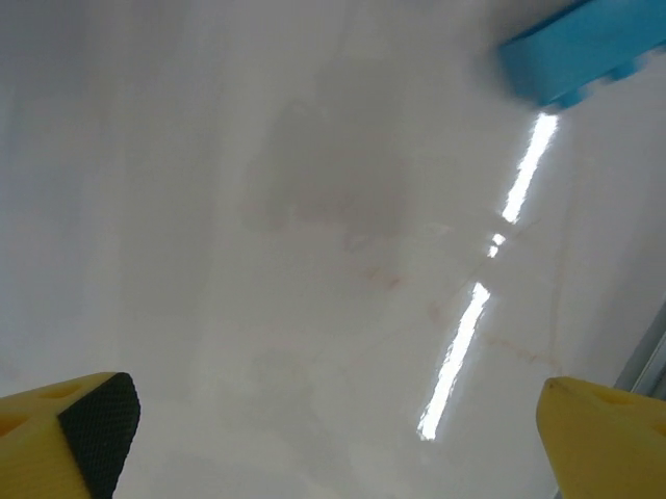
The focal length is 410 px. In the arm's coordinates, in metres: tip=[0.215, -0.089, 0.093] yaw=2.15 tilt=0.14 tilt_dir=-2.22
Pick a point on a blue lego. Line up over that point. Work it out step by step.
Blue lego: pixel (593, 41)
Spot straight below the gripper: (345, 265)
Gap right in the picture ≈ 0.077 m
Gap up in the picture ≈ 0.082 m
Picture right, in the arm's axes = (cos(yaw), sin(yaw)) = (cos(2.15), sin(2.15)) = (-0.547, 0.837)
Picture up, in the arm's axes = (-sin(yaw), cos(yaw)) = (-0.837, -0.547)
Move = gap right × picture right + gap up × picture up = 0.077 × (-0.547, 0.837) + 0.082 × (-0.837, -0.547) = (-0.111, 0.020) m
Goal = tip + move = (0.215, -0.089) + (-0.111, 0.020) = (0.104, -0.069) m
Distance to move = √((-0.111)² + 0.020²) = 0.113 m
Lined up before the move (within 0.02 m)? 0.113 ≥ 0.02, so no
